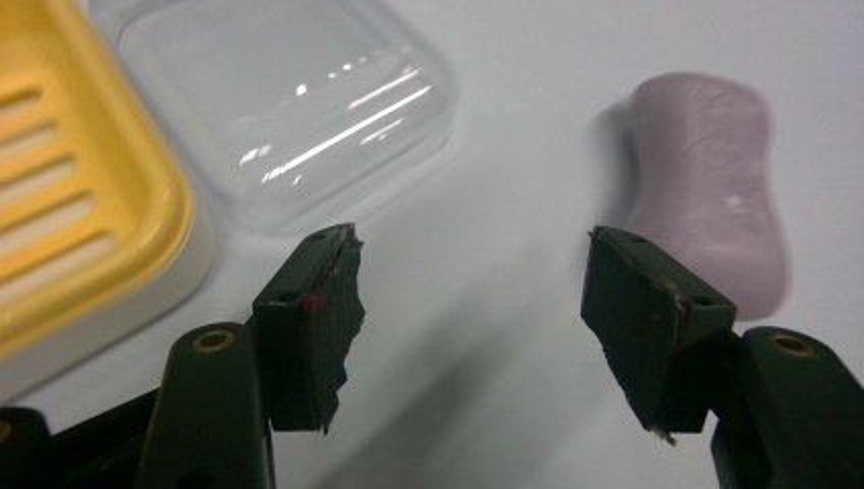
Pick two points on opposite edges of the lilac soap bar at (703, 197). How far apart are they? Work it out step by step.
Actual span ≈ 3.9 cm
Opposite edges: (636, 206), (769, 189)
Apparent span = √((769 − 636)² + (206 − 189)²) = 134 px
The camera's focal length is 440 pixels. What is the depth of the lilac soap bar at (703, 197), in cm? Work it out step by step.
Distance from the camera = focal length × actual span / apparent span = 440 × 3.9 / 134 = 12.8 cm
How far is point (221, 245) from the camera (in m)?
0.145
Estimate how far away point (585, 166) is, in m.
0.172
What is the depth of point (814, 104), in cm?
19.8
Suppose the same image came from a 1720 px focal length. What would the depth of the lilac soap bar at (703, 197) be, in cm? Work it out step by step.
Distance from the camera = focal length × actual span / apparent span = 1720 × 3.9 / 134 = 50.1 cm
